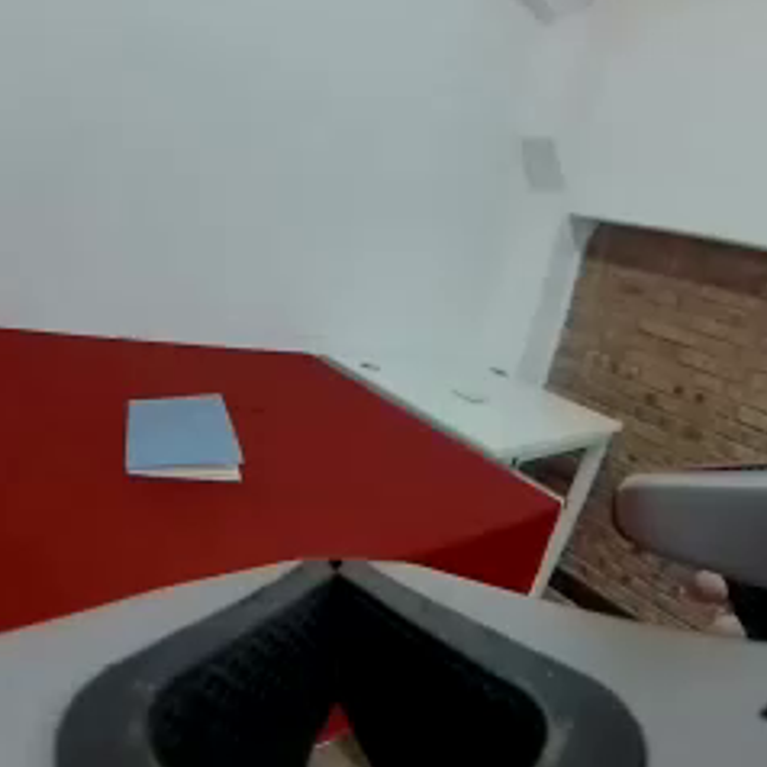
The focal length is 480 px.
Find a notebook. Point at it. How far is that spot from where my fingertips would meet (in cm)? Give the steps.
Where the fingertips would meet: pixel (364, 551), depth: about 11.0 cm
Notebook: pixel (188, 436), depth: about 66.8 cm
Ahead = object depth - fingertip depth = 66.8 - 11.0 = 55.8 cm
Right of the fingertips: about -21.1 cm
Down from the fingertips: about 10.1 cm
Distance = sqrt(ahead^2 + right^2 + down^2) = sqrt(55.8^2 + (-21.1)^2 + 10.1^2) = 60.5 cm
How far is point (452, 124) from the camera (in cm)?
150.3
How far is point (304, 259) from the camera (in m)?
1.320
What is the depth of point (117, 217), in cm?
100.2
